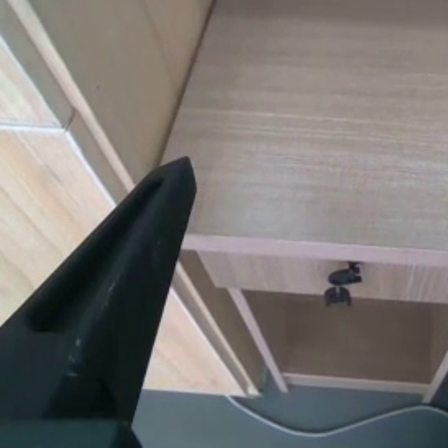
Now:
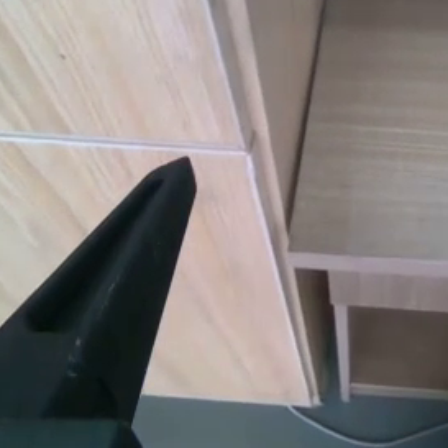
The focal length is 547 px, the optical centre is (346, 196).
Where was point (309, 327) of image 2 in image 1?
[211, 312]
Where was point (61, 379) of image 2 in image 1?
on the gripper
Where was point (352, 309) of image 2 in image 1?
[245, 293]
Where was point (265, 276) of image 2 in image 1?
hidden
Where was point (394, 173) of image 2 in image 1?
[257, 155]
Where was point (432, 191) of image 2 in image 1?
[291, 172]
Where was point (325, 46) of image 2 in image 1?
[210, 34]
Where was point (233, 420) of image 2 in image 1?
[173, 410]
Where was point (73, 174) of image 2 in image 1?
out of view
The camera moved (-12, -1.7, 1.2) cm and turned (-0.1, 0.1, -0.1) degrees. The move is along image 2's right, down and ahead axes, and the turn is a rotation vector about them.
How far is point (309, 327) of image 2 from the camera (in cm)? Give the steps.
Same point in image 1: (211, 312)
Lens distortion: small
Without the rotation = (211, 312) rotated by (0.1, -0.1, 0.1) degrees = (210, 311)
Disparity in x = 210 − 309 = -99 px
Pixels from centre = 210 − 346 = -136 px
Depth = (focal length × move right − pixels from centre × move ahead) ÷ disparity = (547 × (-12) − (-136) × 1.2) ÷ (-99) = (-6564 − (-163.2)) ÷ (-99) = -6400.8 ÷ (-99) = 64.7 cm
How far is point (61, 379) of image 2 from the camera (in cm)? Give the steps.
Same point in image 1: it moves with the camera, so can't triangulate
Estimated depth ≈ 7.4 cm
